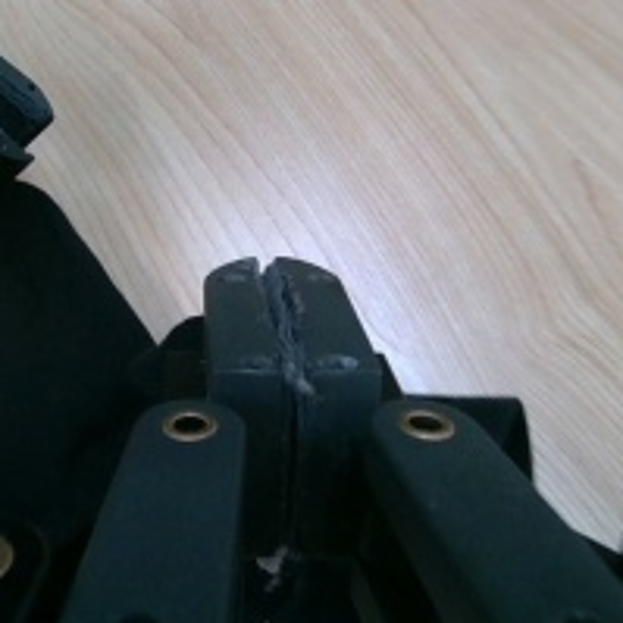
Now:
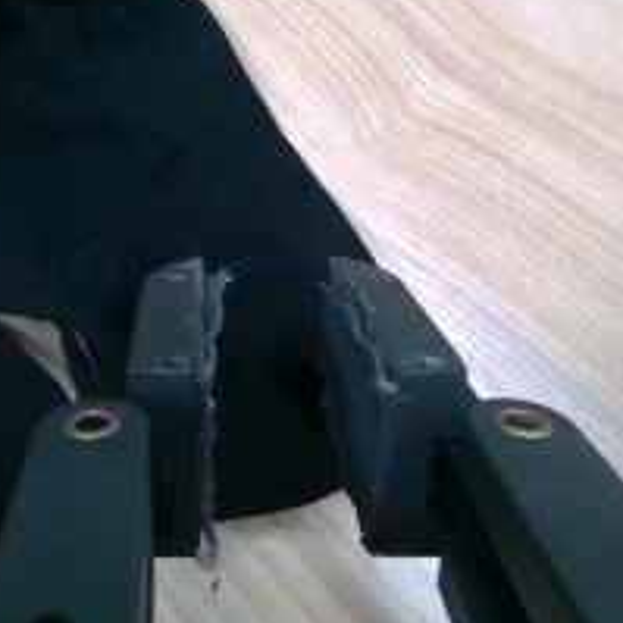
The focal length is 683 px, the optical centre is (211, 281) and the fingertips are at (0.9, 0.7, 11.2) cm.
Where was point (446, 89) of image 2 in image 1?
[583, 311]
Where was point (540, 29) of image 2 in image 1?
out of view
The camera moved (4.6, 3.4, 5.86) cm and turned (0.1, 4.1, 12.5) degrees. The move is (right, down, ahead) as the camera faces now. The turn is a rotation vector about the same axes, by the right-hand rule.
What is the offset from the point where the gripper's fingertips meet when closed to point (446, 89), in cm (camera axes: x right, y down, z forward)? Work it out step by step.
Same point in image 1: (583, 311)
Lens distortion: small
With the camera's turn undone = (583, 311) rotated by (-0.1, -4.1, -12.5) degrees = (520, 238)
Parallax in y = 238 - 89 = 149 px
Pixels from centre = 238 - 281 = -43 px
Depth = (focal length * move down - pixels from centre * move ahead) / parallax = (683 * 3.4 - (-43) * 5.86) / 149 = (2322.2 - (-251.98)) / 149 = 2574.18 / 149 = 17.3 cm
Right of the camera = (x - centre x) * depth / focal length = (446 - 211) * 17.3 / 683 = 6.0 cm
Down from the camera = (y - centre y) * depth / focal length = (89 - 281) * 17.3 / 683 = -4.9 cm
Offset = (right, down, depth) - fingertips = (6.0, -4.9, 17.3) - (0.9, 0.7, 11.2) = (5.1, -5.6, 6.1) cm
Would closing now pinch that exact spot? no
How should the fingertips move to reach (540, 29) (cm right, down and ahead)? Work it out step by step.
Same point in image 1: out of view, so can't triangulate
Estimated depth ≈ 17.4 cm
Right of the camera = (x - centre x) * depth / focal length = (540 - 211) * 17.4 / 683 = 8.4 cm
Down from the camera = (y - centre y) * depth / focal length = (29 - 281) * 17.4 / 683 = -6.4 cm
Offset = (right, down, depth) - fingertips = (8.4, -6.4, 17.4) - (0.9, 0.7, 11.2) = (7.5, -7.1, 6.2) cm
Would closing now pinch that exact spot? no
